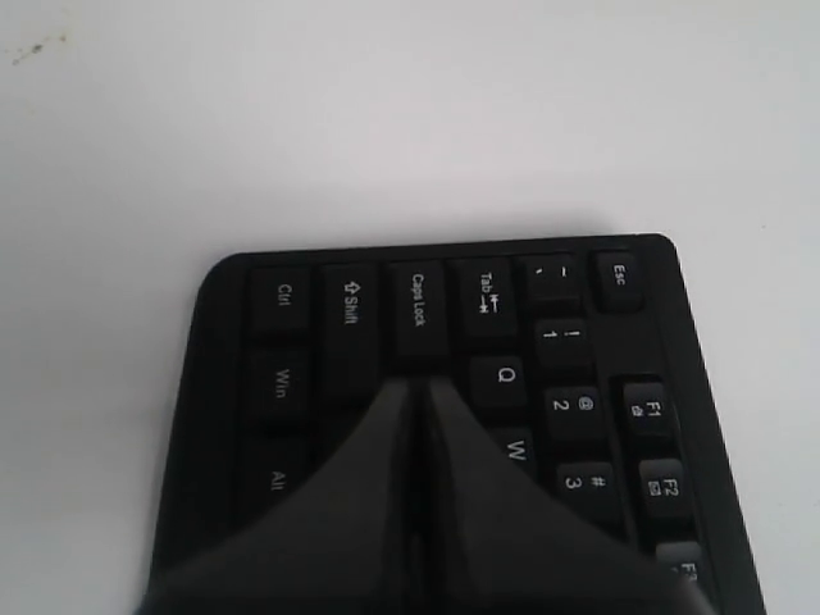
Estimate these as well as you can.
[request] How far is it, along the gripper's heading, from the fingertips to the key seen at 419,308?
[reply] 5.9 cm.
[request] In order to align with the keyboard seen at 565,340, should the arm translate left or right?
[reply] I'm going with right.
[request] Work out how far left or right the key seen at 419,308 is from the claw.
[reply] My estimate is 0.2 cm right.
